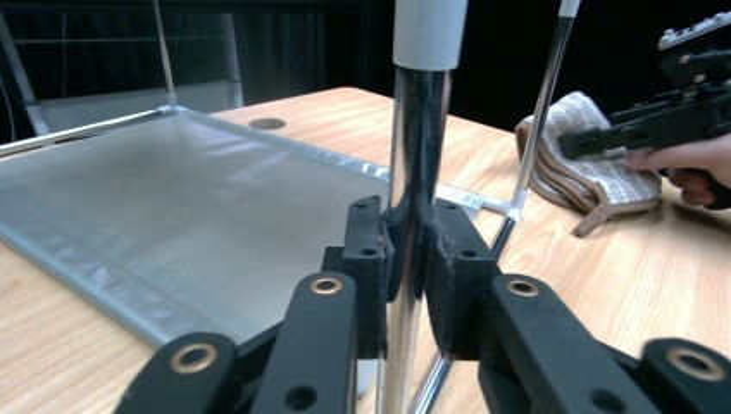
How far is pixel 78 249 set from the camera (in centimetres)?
26.2

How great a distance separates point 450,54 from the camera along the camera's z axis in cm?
7.4

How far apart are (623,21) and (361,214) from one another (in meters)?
1.08

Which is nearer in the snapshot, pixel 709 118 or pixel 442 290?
pixel 442 290

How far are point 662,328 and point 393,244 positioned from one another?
0.799ft

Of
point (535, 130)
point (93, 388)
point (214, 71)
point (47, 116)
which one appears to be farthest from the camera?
point (214, 71)

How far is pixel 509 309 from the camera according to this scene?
0.07 metres

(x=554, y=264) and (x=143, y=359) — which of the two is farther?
(x=554, y=264)

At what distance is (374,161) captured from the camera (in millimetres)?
428

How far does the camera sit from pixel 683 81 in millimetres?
312

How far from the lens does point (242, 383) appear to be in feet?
0.20

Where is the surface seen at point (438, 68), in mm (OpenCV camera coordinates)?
(15, -28, 74)

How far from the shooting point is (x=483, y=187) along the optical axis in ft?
1.29

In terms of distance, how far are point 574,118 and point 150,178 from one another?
1.372 feet

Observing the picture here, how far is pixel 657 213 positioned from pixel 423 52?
0.41m

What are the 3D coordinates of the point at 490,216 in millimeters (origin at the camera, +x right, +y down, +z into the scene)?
(115, 9, 342)

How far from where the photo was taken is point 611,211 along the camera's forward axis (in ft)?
1.07

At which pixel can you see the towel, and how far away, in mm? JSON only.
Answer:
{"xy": [624, 181], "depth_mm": 339}
